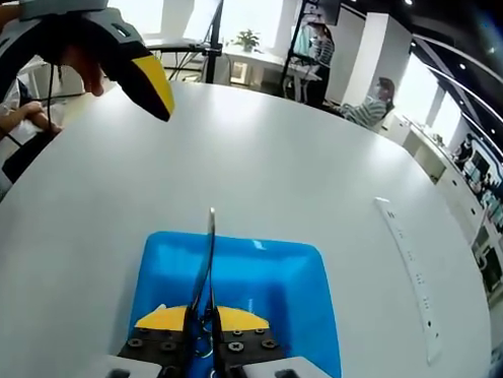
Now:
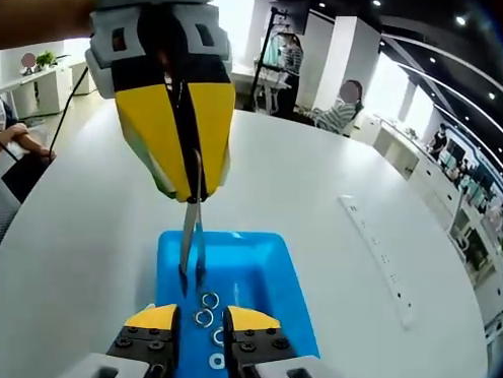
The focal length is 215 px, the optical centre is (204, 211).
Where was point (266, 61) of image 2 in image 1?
[296, 50]
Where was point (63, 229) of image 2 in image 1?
[51, 216]
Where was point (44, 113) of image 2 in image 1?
[66, 93]
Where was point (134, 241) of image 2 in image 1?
[129, 237]
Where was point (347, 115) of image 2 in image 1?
[377, 113]
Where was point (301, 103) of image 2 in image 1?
[330, 97]
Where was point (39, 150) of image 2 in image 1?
[52, 129]
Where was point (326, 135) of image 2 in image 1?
[359, 130]
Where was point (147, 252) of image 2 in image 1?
[143, 253]
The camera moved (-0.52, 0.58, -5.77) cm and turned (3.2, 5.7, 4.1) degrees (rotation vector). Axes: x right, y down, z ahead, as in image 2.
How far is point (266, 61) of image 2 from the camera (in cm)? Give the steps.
Same point in image 1: (296, 50)
Lens distortion: too large to triangulate
Depth by eye ≈ 143.7 cm
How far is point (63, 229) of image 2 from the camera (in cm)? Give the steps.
Same point in image 1: (51, 216)
Lens distortion: too large to triangulate
Depth by eye ≈ 23.4 cm
